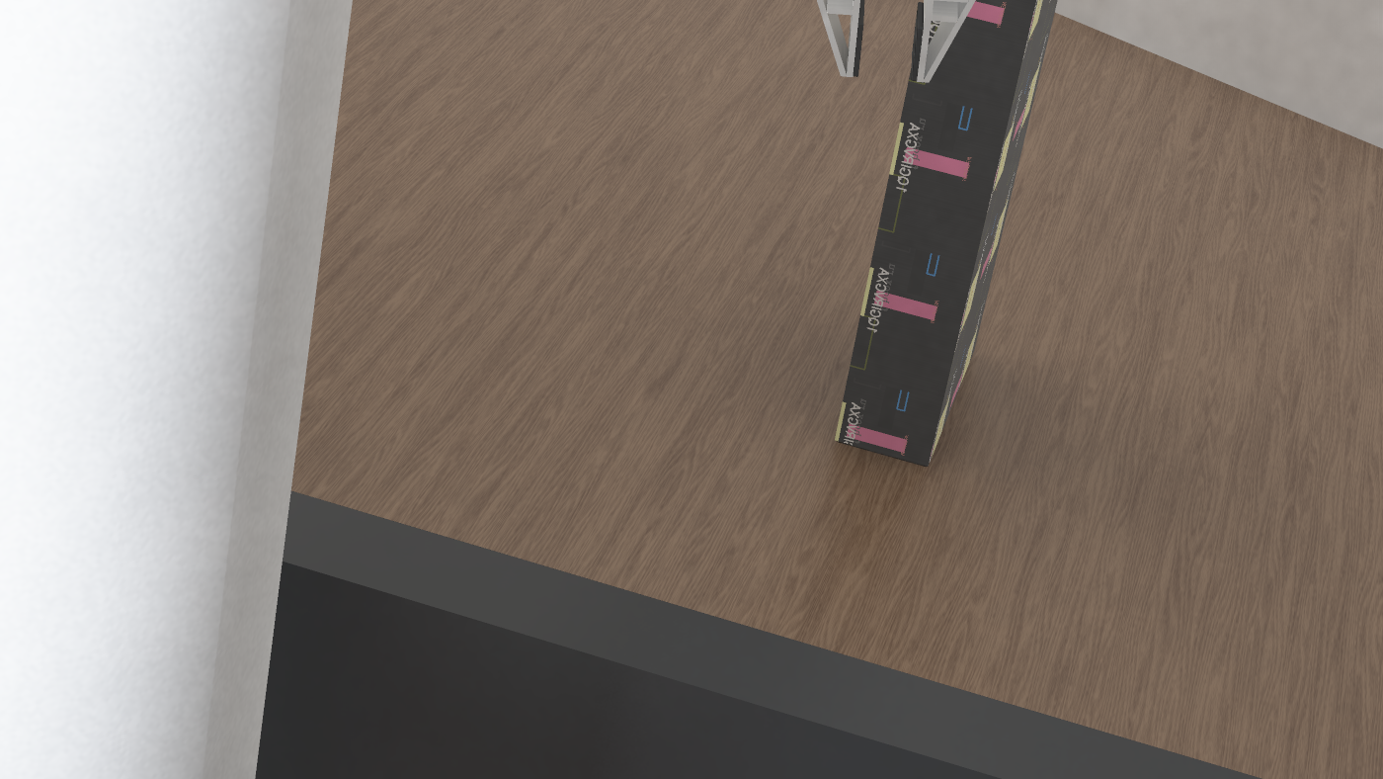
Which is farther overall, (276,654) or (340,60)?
(276,654)

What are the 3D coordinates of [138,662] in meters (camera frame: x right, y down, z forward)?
(-0.055, 0.027, 0.229)

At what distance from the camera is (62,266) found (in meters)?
0.205

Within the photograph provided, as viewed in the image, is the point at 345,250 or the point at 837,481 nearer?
the point at 837,481

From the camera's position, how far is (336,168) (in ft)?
9.108

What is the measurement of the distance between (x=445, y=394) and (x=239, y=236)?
218.4cm

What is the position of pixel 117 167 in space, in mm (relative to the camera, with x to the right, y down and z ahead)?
(-50, -19, 202)

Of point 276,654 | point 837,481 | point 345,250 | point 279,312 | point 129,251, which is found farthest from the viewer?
point 345,250

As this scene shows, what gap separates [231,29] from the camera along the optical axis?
204 mm

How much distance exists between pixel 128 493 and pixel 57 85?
4.2 centimetres

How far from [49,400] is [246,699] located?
2.07 inches

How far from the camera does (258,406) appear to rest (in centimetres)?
22.9

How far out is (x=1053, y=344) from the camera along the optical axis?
2.656 m

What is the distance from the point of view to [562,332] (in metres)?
2.527

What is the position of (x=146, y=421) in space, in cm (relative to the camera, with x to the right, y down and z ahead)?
(-5.1, 0.3, 21.6)

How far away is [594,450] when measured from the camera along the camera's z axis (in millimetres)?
2341

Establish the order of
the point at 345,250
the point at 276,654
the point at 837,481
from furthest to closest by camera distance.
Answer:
the point at 345,250 → the point at 837,481 → the point at 276,654

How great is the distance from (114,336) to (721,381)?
228.0 centimetres

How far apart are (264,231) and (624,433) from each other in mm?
2158

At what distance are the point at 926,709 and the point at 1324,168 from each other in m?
2.924

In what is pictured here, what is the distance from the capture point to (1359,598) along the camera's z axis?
2.307 metres

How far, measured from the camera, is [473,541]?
2.183m

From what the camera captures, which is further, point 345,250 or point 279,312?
point 345,250
